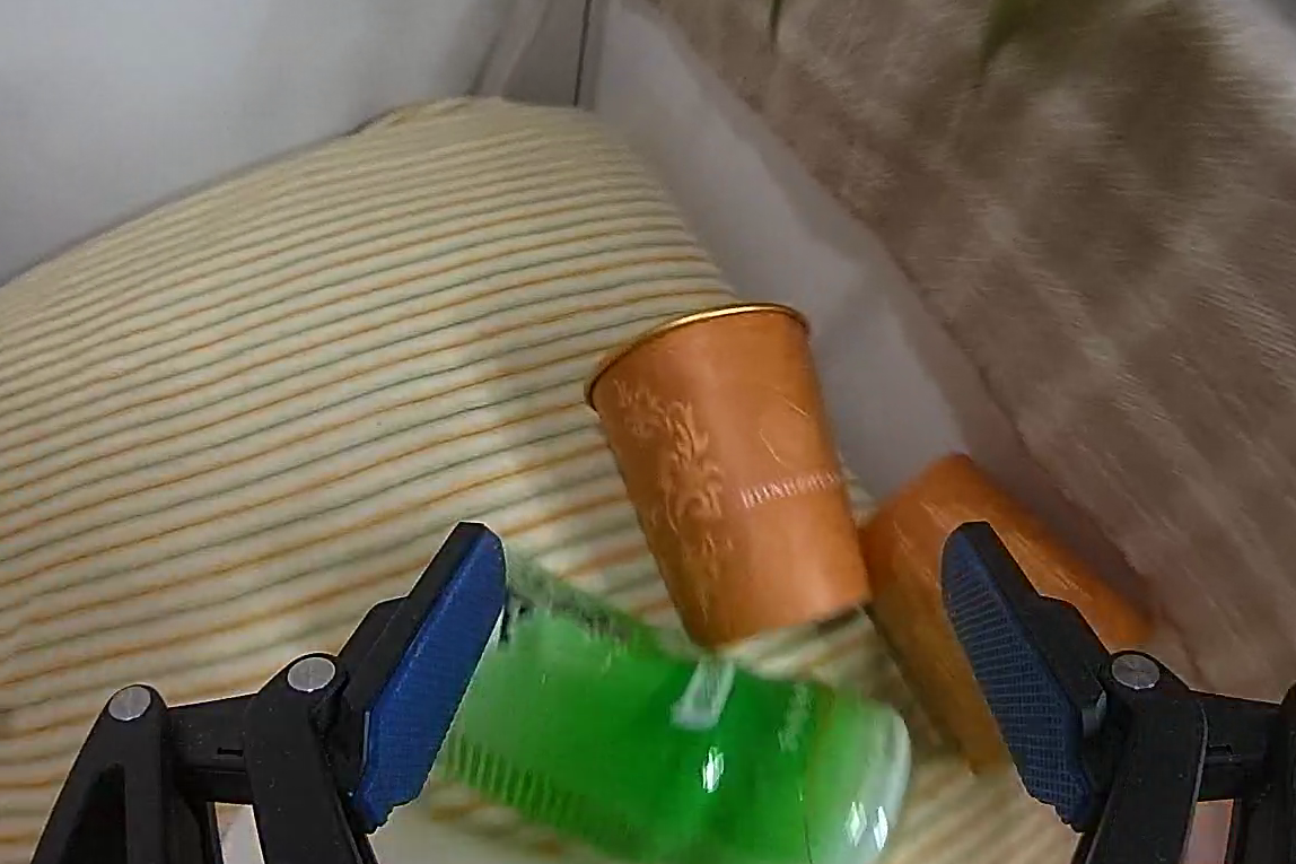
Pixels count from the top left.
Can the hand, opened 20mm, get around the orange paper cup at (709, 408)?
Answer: no
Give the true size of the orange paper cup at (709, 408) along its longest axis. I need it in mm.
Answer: about 83mm
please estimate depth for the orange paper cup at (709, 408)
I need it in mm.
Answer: about 177mm
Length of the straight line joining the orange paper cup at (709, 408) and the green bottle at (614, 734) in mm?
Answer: about 85mm
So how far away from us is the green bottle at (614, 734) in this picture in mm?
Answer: about 121mm
